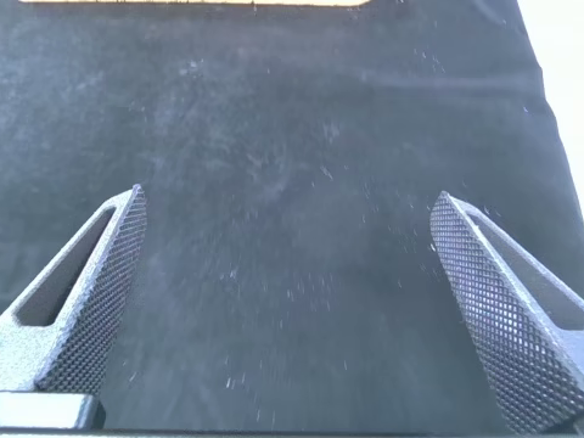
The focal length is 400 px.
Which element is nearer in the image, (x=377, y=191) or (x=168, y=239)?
(x=168, y=239)

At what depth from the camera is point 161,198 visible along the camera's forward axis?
320mm

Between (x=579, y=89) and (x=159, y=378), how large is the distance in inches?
17.10

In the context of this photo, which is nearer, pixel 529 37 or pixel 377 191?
pixel 377 191

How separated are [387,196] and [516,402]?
24.6cm

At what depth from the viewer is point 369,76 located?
37.6cm

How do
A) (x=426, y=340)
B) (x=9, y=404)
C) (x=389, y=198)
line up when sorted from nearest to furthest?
(x=9, y=404)
(x=426, y=340)
(x=389, y=198)

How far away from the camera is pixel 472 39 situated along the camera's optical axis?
40.0 centimetres

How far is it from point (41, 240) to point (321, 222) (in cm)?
22.5

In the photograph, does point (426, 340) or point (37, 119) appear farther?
point (37, 119)

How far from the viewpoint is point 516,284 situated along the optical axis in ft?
0.317

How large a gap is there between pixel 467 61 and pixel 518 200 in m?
0.146

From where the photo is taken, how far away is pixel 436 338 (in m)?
0.288

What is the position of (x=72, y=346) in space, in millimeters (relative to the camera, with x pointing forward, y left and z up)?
(78, 46, -26)

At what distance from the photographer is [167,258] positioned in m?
0.300

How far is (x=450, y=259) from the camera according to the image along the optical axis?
0.125 meters

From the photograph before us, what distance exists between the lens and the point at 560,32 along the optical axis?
0.407 m

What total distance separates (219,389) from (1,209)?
0.767 feet

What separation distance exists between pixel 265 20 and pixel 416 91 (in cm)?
16.6

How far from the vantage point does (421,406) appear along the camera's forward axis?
270 mm

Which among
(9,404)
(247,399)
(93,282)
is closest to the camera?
(9,404)

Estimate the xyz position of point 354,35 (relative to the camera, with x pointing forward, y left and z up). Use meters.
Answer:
(0.395, -0.061, 0.180)

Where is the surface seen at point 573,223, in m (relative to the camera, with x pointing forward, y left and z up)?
(0.326, -0.219, -0.003)
